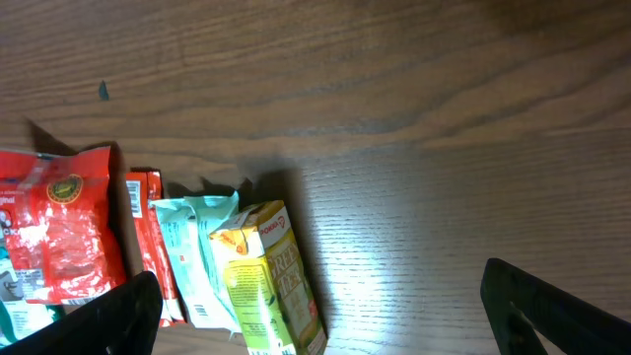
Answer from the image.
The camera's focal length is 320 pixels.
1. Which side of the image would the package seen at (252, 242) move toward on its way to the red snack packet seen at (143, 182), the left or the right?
left
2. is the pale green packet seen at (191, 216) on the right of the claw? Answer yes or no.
no
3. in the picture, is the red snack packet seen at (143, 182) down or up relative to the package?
up
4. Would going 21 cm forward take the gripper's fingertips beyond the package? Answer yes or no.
yes
